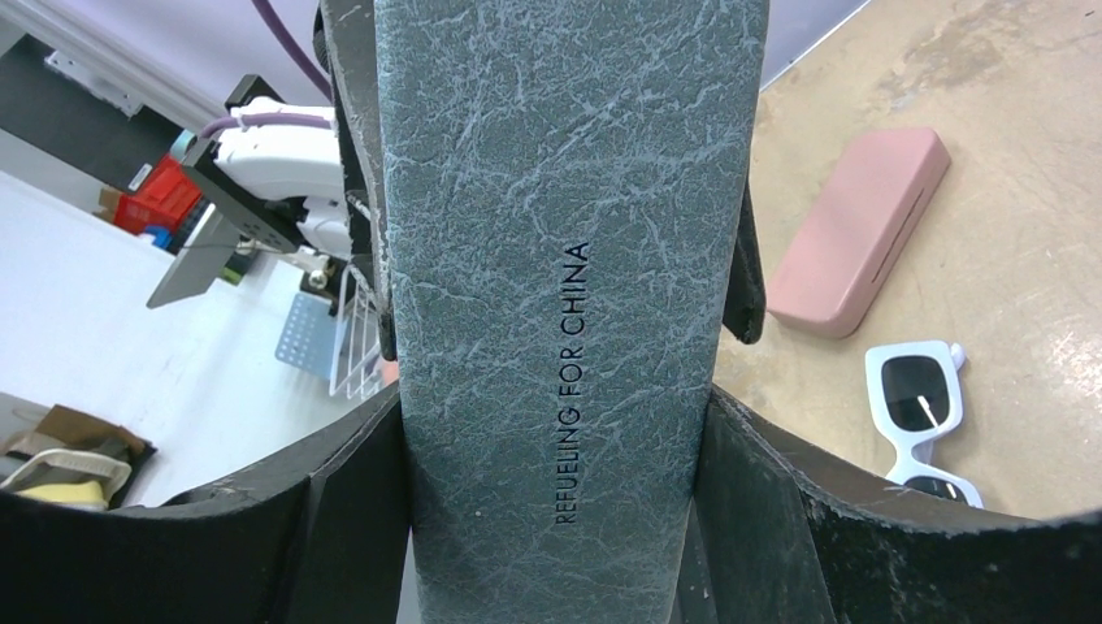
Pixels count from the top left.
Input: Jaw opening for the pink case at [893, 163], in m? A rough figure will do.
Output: 0.07 m
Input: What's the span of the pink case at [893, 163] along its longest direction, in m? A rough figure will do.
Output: 0.17 m
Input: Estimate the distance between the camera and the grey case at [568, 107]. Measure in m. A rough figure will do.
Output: 0.10 m
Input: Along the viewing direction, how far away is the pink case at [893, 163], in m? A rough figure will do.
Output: 0.40 m
